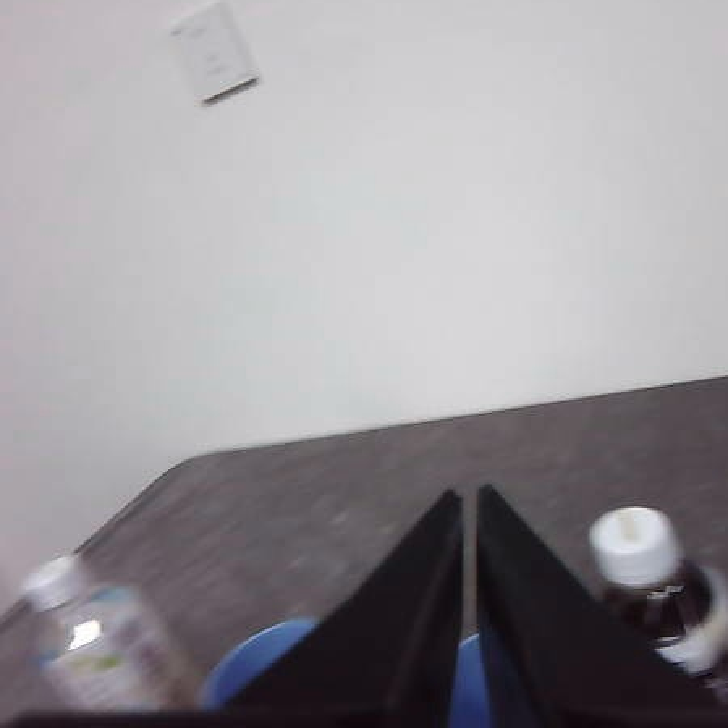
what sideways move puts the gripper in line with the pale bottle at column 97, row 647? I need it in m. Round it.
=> 0.22 m left
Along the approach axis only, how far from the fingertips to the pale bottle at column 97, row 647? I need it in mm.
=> About 238 mm
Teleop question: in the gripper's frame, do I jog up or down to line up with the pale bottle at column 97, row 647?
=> Down
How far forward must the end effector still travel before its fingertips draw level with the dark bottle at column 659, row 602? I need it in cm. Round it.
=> About 13 cm
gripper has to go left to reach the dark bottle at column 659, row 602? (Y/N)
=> N
